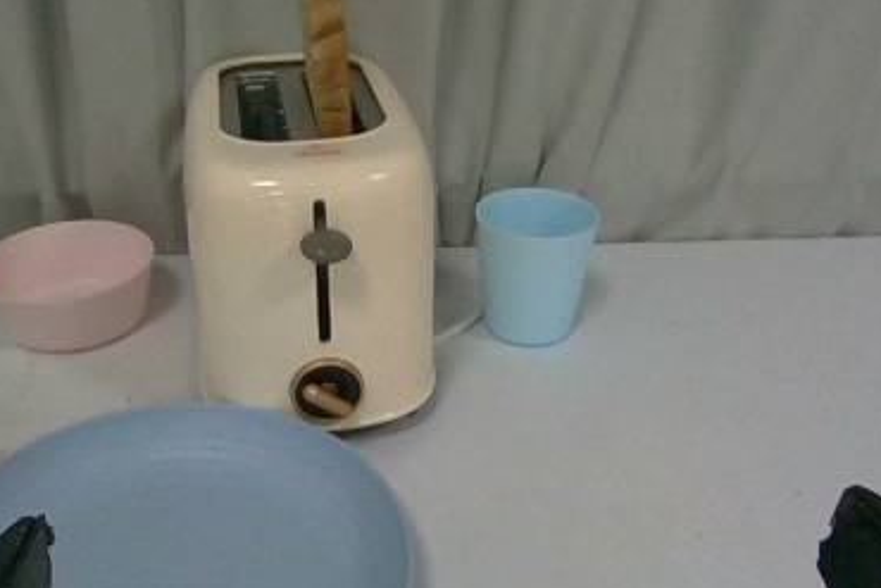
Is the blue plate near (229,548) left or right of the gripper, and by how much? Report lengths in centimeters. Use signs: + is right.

-5.4

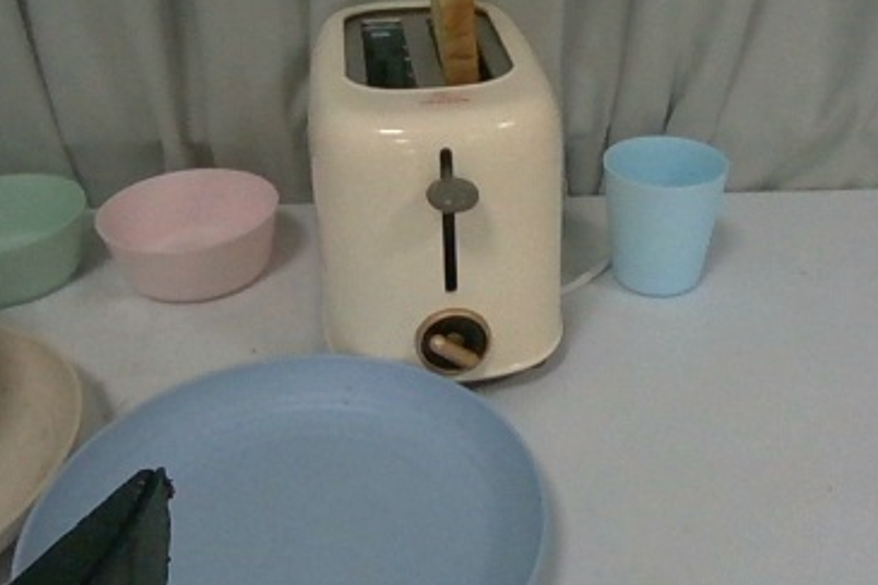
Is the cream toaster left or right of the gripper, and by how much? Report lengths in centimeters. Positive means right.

-1.4

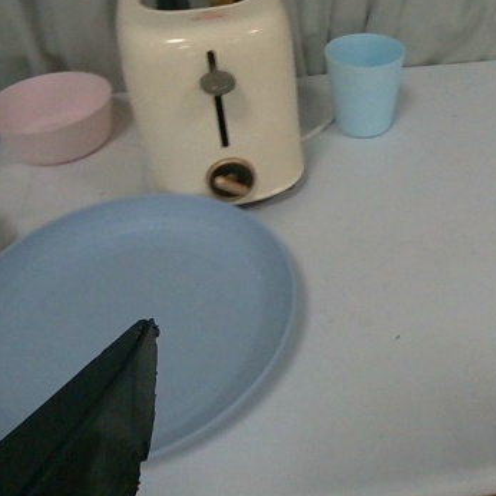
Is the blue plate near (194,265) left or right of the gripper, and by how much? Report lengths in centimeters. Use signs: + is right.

-10.5

